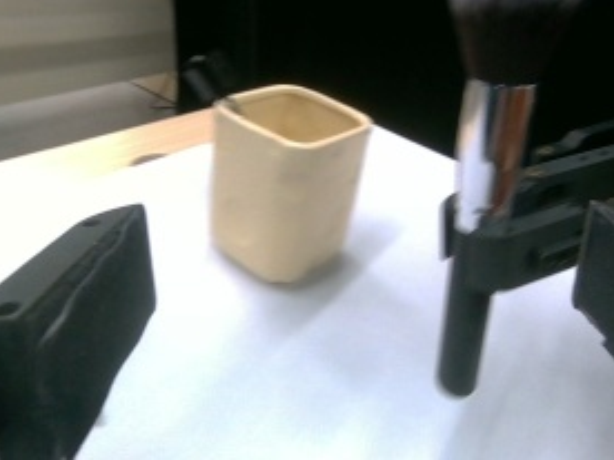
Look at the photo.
comparing the cup at pixel <314, 158> and the silver ferrule at pixel <497, 105>, the one that's actually smaller is the silver ferrule.
For the silver ferrule at pixel <497, 105> to get to the cup at pixel <314, 158>, it must be dragged across the image to the left.
the depth move for the cup at pixel <314, 158> to reach the silver ferrule at pixel <497, 105>, relative to the camera, is closer
